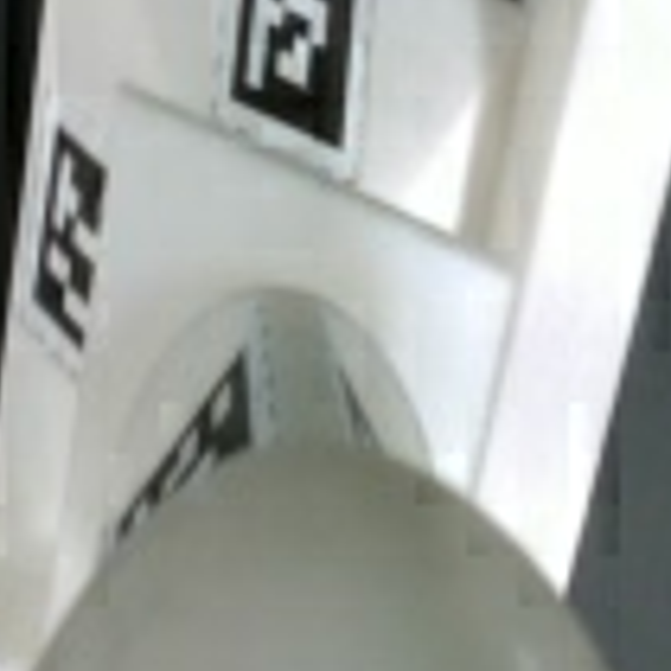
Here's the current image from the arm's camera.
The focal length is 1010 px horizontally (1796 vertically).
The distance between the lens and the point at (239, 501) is 7.8 centimetres.
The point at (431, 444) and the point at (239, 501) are 6.9 centimetres apart.
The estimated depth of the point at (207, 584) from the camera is 7.4 centimetres.
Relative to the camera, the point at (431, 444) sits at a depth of 14.4 centimetres.
